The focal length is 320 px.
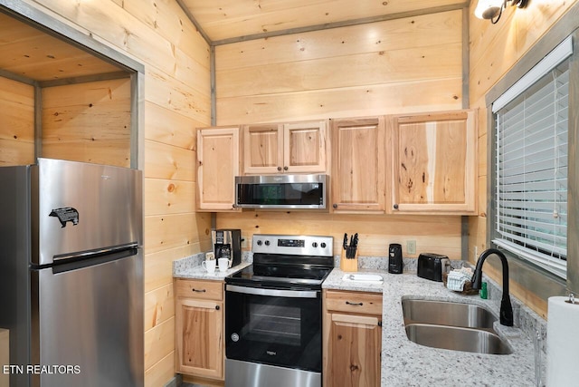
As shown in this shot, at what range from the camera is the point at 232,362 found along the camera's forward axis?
7.73 ft

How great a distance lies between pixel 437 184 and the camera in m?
2.29

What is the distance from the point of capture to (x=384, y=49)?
104 inches

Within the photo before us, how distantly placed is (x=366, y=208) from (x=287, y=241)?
0.77m

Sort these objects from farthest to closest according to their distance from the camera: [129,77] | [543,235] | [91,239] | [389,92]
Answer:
1. [389,92]
2. [129,77]
3. [91,239]
4. [543,235]

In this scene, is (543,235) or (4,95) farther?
(4,95)

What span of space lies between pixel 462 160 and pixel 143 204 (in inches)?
86.2

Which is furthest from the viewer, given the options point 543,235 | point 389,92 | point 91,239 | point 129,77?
point 389,92

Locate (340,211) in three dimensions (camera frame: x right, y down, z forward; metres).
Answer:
(0.40, 0.14, 2.50)

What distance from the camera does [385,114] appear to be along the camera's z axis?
256cm

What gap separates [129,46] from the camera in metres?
2.08

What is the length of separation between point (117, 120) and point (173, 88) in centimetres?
49

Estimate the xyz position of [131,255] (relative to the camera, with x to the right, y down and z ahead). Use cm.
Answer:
(-99, 39, 202)

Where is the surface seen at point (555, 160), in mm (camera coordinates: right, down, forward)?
(1008, -123, 1222)

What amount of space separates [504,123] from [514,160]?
0.27 meters

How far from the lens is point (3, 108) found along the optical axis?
2172mm

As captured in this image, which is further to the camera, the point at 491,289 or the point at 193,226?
the point at 193,226

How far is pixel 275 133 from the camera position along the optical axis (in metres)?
2.62

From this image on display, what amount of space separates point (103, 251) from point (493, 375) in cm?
188

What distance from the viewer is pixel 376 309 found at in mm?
2111

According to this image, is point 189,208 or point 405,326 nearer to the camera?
point 405,326

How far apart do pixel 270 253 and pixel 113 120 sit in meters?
1.60

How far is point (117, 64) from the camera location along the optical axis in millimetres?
2000
